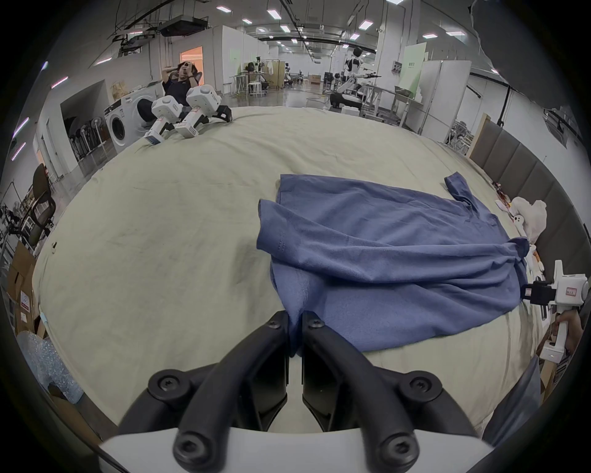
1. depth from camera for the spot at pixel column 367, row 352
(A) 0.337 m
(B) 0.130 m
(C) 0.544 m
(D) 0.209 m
B
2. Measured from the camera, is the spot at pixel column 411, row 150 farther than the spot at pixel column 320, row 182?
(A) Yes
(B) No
A
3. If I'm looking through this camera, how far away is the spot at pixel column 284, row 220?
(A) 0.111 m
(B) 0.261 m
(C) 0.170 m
C
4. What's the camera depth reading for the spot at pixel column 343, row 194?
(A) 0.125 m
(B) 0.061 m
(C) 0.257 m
C
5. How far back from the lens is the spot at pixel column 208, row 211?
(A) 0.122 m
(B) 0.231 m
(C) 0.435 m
B
